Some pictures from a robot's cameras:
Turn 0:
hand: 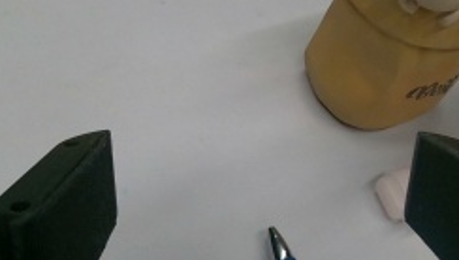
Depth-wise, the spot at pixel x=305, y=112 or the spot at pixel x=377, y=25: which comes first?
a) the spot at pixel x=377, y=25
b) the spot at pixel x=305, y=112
a

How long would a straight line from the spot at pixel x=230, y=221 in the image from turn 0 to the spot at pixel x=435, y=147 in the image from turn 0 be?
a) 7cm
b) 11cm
b

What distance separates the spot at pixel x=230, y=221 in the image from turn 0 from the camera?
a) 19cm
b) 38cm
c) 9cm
a

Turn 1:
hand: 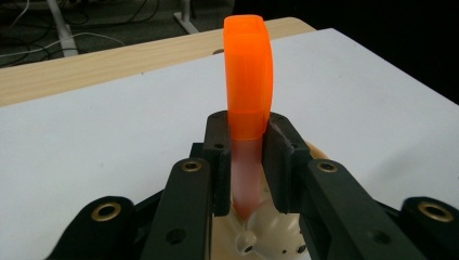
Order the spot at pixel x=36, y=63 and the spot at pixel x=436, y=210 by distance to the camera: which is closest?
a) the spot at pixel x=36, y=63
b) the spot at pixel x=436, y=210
b

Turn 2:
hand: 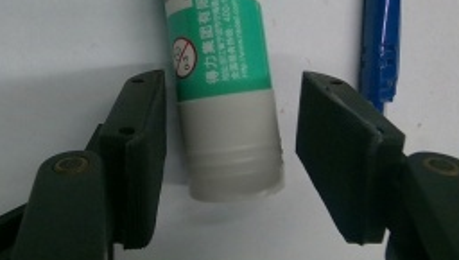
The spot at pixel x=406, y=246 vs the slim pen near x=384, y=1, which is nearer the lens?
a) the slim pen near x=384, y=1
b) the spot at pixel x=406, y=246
b

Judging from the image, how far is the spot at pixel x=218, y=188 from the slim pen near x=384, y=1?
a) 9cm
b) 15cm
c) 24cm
a

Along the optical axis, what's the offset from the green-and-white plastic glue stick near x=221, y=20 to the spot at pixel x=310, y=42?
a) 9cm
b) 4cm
b

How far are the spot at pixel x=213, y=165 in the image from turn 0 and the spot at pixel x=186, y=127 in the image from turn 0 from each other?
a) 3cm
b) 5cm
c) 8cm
a

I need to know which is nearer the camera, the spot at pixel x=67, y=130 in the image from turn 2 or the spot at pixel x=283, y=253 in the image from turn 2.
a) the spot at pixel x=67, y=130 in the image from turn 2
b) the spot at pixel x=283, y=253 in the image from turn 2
a

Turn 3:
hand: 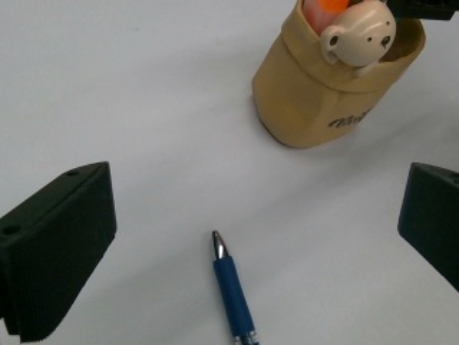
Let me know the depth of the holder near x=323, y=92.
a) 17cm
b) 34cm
a

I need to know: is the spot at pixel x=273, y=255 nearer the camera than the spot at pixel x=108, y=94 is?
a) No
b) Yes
b

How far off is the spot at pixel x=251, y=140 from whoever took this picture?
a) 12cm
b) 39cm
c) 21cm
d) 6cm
c

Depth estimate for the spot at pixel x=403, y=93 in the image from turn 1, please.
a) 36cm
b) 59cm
a

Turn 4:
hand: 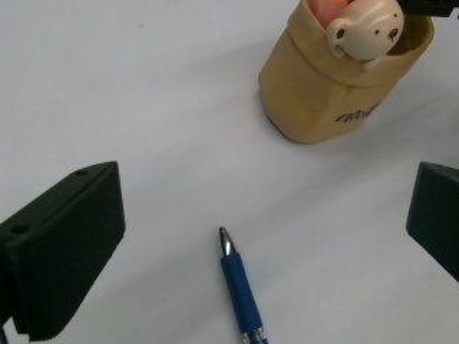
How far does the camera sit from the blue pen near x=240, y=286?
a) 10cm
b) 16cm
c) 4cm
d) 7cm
b

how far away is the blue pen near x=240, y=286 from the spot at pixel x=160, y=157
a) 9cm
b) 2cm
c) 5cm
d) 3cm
a

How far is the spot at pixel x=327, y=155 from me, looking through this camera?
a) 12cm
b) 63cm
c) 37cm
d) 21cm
d

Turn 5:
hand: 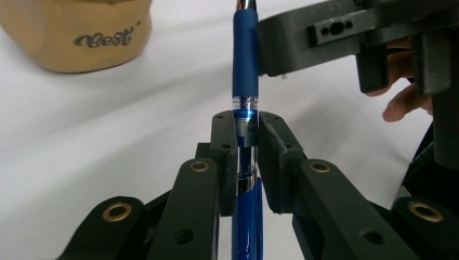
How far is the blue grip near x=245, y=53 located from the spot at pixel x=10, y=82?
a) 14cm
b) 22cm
a

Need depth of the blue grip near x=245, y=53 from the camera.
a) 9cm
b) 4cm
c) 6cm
a

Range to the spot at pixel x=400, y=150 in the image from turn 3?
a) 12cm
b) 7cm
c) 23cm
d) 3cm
c

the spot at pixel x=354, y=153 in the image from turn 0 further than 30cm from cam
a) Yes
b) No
b

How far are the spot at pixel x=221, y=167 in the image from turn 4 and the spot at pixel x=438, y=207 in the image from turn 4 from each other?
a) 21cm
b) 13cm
b

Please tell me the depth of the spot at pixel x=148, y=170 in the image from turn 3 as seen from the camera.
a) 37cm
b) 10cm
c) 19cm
c

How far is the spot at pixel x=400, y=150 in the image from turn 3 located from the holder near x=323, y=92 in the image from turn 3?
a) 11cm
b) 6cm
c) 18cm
a

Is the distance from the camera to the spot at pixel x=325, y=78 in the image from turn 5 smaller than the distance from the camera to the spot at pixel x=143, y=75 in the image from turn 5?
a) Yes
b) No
b

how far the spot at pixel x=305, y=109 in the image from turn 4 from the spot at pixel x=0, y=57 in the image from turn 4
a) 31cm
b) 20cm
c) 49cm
b

